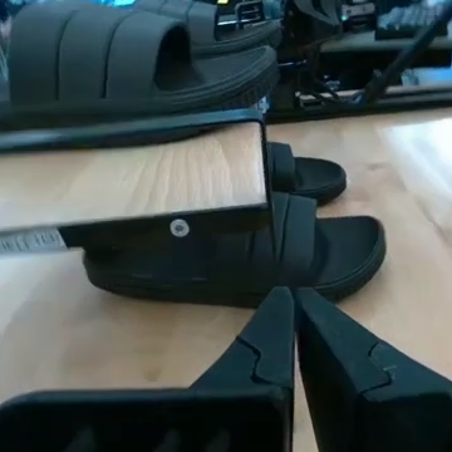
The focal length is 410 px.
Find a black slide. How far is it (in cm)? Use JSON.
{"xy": [220, 270], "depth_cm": 32.7}
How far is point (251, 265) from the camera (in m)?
0.323
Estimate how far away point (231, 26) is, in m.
0.414
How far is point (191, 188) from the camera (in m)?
0.169
